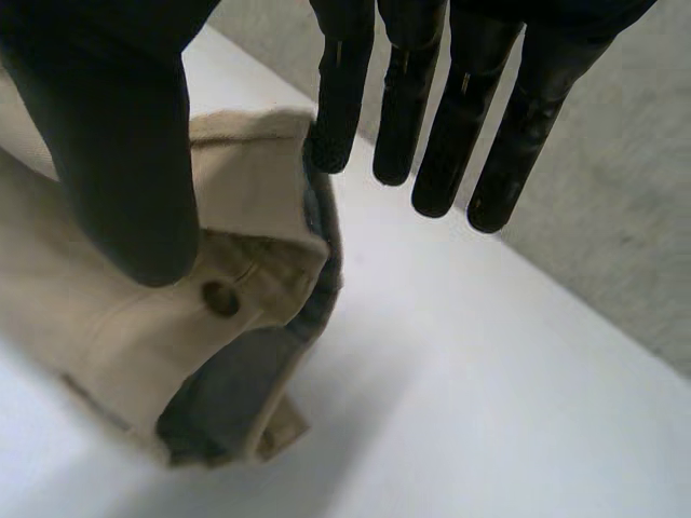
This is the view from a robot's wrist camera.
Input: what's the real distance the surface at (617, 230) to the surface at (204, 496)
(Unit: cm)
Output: 61.4 cm
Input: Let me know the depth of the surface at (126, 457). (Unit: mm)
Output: 178 mm
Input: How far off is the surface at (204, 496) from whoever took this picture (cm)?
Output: 18.0 cm
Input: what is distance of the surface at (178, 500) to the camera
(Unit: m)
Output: 0.175 m
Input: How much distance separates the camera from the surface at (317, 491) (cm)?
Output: 20.6 cm
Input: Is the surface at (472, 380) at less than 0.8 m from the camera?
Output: yes
